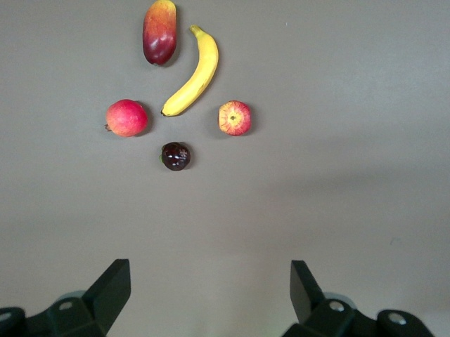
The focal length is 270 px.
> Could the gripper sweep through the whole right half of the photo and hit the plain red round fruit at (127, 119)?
No.
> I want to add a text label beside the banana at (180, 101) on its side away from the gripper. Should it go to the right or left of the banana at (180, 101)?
Left.
